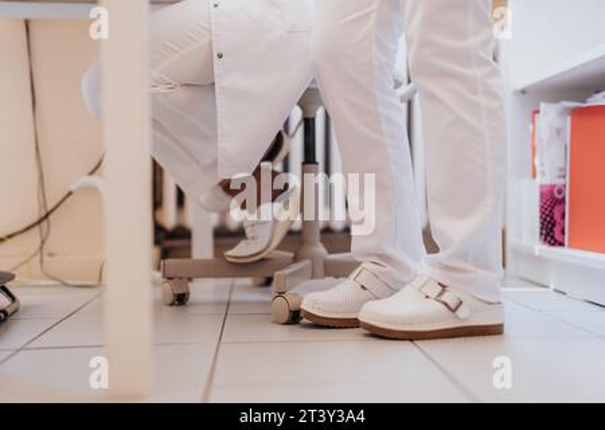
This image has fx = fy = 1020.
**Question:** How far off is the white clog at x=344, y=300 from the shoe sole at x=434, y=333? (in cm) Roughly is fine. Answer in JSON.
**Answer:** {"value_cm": 20}

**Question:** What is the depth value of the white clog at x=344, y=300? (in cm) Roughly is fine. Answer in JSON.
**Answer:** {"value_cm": 188}

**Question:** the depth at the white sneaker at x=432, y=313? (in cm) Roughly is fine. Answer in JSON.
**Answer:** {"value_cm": 175}

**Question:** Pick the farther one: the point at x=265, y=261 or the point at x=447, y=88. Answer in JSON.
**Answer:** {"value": "point at x=265, y=261"}

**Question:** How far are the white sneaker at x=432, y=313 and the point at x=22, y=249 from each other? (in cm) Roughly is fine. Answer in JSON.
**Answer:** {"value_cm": 135}

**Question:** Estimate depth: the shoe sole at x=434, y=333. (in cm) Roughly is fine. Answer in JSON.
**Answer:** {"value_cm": 176}

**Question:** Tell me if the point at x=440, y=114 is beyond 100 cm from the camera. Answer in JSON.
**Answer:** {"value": true}

